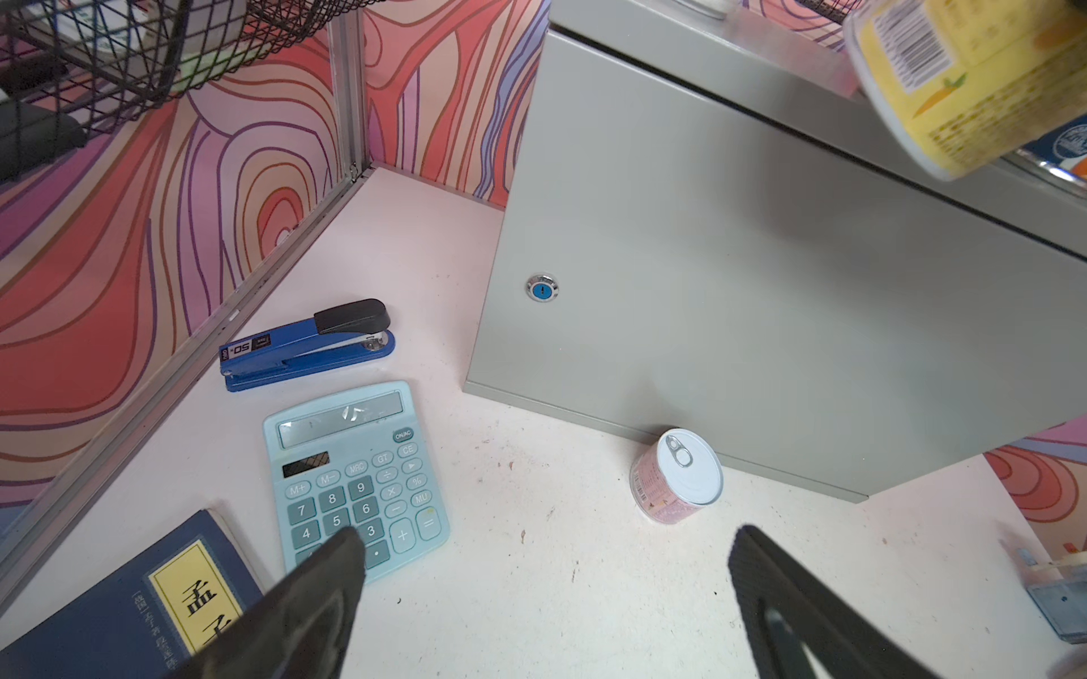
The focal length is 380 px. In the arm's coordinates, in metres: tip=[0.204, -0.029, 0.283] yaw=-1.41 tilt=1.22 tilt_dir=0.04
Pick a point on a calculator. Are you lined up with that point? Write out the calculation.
Calculator: pixel (352, 470)
Going straight down, the gripper lands at: (427, 651)
Gap right in the image ≈ -0.086 m
Gap up in the image ≈ 0.111 m
Image right, in the arm's axes = (cos(yaw), sin(yaw)) = (cos(-1.41), sin(-1.41)) = (0.160, -0.987)
Image up, in the arm's axes = (-sin(yaw), cos(yaw)) = (0.987, 0.160)
Move = gap right × image right + gap up × image up = -0.086 × (0.160, -0.987) + 0.111 × (0.987, 0.160) = (0.096, 0.103) m
New position = tip + move = (0.204, -0.029) + (0.096, 0.103) = (0.300, 0.074) m
Length of the move = √(0.096² + 0.103²) = 0.141 m
Lined up (within 0.02 m)? 0.141 ≥ 0.02, so no
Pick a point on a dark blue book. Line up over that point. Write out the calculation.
Dark blue book: pixel (167, 602)
Going straight down, the gripper lands at: (427, 651)
Gap right in the image ≈ -0.175 m
Gap up in the image ≈ 0.021 m
Image right, in the arm's axes = (cos(yaw), sin(yaw)) = (cos(-1.41), sin(-1.41)) = (0.160, -0.987)
Image up, in the arm's axes = (-sin(yaw), cos(yaw)) = (0.987, 0.160)
Move = gap right × image right + gap up × image up = -0.175 × (0.160, -0.987) + 0.021 × (0.987, 0.160) = (-0.007, 0.176) m
New position = tip + move = (0.204, -0.029) + (-0.007, 0.176) = (0.197, 0.147) m
Length of the move = √((-0.007)² + 0.176²) = 0.176 m
Lined up before moving (within 0.02 m)? 0.176 ≥ 0.02, so no
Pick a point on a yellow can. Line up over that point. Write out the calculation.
Yellow can: pixel (971, 72)
Going straight down, the gripper lands at: (427, 651)
Gap right in the image ≈ 0.104 m
Gap up in the image ≈ 0.108 m
Image right, in the arm's axes = (cos(yaw), sin(yaw)) = (cos(-1.41), sin(-1.41)) = (0.160, -0.987)
Image up, in the arm's axes = (-sin(yaw), cos(yaw)) = (0.987, 0.160)
Move = gap right × image right + gap up × image up = 0.104 × (0.160, -0.987) + 0.108 × (0.987, 0.160) = (0.123, -0.085) m
New position = tip + move = (0.204, -0.029) + (0.123, -0.085) = (0.327, -0.114) m
Length of the move = √(0.123² + (-0.085)²) = 0.150 m
Lined up before moving (within 0.02 m)? 0.150 ≥ 0.02, so no
